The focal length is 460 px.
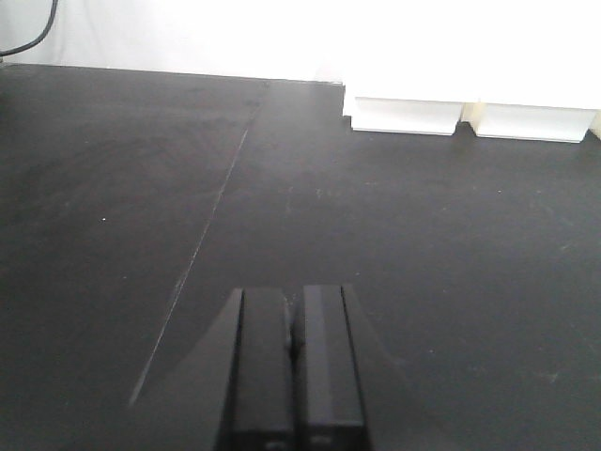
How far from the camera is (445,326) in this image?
1.034 feet

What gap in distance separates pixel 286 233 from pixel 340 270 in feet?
0.203

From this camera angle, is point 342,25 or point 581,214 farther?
point 342,25

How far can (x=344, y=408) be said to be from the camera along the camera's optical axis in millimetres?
72

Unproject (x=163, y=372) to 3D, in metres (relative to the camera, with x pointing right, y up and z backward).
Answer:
(-0.075, -0.098, -0.272)

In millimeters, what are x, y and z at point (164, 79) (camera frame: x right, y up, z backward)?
(-200, 197, -735)

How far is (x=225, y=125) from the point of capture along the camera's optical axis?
591mm

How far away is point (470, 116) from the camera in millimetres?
601

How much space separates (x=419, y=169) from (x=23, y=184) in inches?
15.72

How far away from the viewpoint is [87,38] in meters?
0.770

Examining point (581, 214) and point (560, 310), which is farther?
point (581, 214)

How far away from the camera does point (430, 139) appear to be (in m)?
0.571

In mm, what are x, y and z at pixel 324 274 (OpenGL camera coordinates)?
(25, -54, -354)

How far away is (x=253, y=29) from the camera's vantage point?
74.2 cm

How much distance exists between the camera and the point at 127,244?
37.7 centimetres

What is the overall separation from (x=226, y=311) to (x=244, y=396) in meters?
0.025

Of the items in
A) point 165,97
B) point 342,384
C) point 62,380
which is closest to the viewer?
point 342,384

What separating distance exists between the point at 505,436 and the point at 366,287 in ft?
0.414

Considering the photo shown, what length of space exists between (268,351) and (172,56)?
763 mm

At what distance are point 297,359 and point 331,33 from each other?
28.11 inches

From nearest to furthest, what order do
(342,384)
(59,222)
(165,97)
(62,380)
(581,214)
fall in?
(342,384) < (62,380) < (59,222) < (581,214) < (165,97)

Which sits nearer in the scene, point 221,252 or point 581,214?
point 221,252

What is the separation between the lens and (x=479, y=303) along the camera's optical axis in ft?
1.100
